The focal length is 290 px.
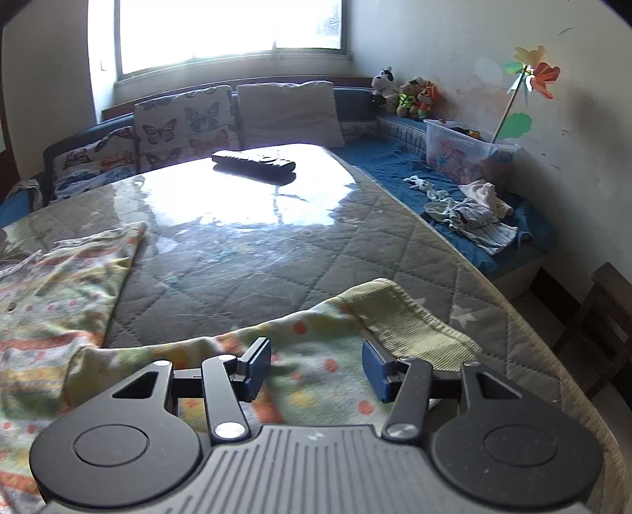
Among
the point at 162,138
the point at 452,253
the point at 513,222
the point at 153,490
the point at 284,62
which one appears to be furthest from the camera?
the point at 284,62

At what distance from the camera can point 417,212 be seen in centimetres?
99.8

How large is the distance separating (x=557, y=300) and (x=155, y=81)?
3052 mm

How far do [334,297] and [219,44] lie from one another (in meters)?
2.736

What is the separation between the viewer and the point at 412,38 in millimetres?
1418

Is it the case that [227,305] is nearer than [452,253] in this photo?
Yes

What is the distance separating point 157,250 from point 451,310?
27.8cm

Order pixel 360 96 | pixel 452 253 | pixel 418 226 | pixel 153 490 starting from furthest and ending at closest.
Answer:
pixel 360 96 → pixel 418 226 → pixel 452 253 → pixel 153 490

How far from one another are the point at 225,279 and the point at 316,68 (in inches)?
104.67

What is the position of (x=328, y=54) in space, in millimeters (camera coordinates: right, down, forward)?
(116, -1996, 2130)

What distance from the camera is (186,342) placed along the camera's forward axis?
6.54 inches

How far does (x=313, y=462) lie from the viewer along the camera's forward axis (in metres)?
0.046

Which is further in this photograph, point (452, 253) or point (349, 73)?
point (349, 73)

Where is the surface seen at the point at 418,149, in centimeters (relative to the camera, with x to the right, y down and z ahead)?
(58.0, -70.0, 148.4)

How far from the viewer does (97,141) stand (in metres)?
1.300

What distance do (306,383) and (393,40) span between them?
92.63 inches

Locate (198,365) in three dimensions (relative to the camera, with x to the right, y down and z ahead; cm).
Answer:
(-7.1, 5.5, 16.2)

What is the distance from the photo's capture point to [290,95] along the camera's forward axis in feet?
4.994

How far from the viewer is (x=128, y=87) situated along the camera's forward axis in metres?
1.675

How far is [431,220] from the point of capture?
94.9 centimetres

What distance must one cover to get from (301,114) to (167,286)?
1661 mm

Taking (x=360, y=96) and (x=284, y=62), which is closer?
(x=360, y=96)

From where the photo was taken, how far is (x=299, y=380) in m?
0.165
